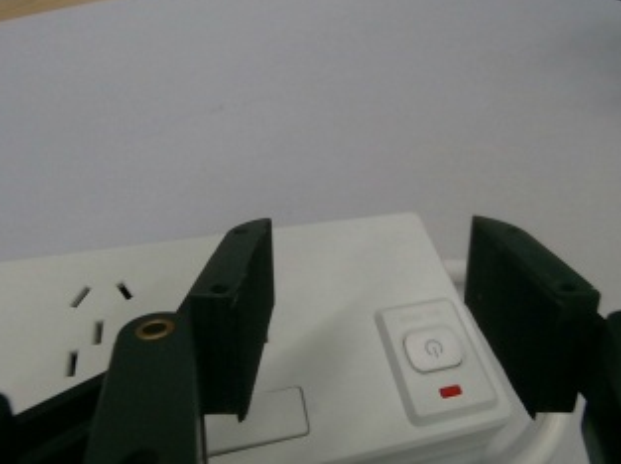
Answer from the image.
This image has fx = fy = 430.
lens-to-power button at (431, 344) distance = 14 cm
